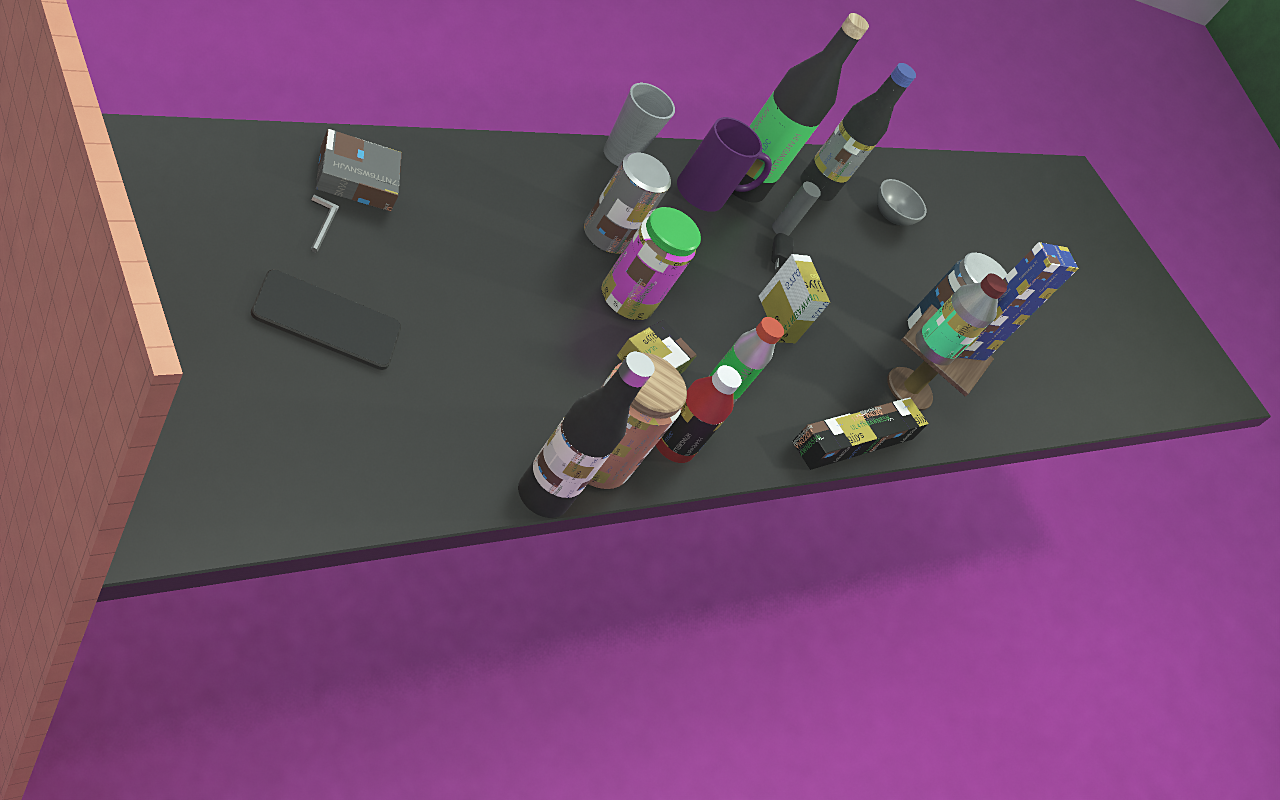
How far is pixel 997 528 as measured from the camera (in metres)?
3.051

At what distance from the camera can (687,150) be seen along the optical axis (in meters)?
2.015

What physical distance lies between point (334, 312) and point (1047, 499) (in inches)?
82.54

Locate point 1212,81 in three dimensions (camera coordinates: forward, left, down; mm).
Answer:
(5071, -2033, -1131)

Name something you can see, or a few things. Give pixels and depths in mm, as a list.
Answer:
- box (859, 433): 1758 mm
- bottle (752, 352): 1664 mm

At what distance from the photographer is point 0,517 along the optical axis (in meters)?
1.419

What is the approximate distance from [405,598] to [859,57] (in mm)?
2367

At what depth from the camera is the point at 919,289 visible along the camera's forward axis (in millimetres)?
2072

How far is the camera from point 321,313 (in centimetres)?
151.8

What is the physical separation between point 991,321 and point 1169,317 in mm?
733

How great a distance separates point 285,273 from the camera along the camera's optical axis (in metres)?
1.529

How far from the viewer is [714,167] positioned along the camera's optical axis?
1896 millimetres

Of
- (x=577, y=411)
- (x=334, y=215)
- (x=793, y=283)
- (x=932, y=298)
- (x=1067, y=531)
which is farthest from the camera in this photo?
(x=1067, y=531)

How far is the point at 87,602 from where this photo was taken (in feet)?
4.019

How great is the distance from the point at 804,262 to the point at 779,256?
11.0cm

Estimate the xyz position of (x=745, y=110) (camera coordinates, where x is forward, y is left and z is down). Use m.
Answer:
(3.577, -0.264, -0.725)

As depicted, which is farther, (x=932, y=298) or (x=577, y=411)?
(x=932, y=298)

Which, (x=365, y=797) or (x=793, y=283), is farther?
(x=365, y=797)
